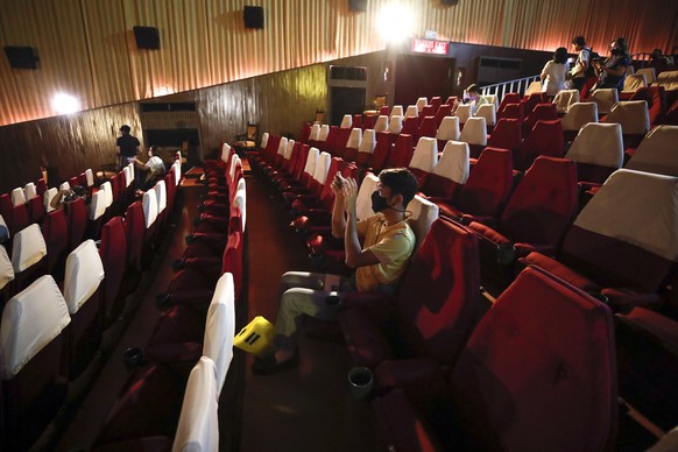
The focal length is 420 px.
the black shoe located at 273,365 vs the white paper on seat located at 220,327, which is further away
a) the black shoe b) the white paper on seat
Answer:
a
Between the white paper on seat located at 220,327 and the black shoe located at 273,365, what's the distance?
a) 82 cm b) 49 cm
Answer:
a
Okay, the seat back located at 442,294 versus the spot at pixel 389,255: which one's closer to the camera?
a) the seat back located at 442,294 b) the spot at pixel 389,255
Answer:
a
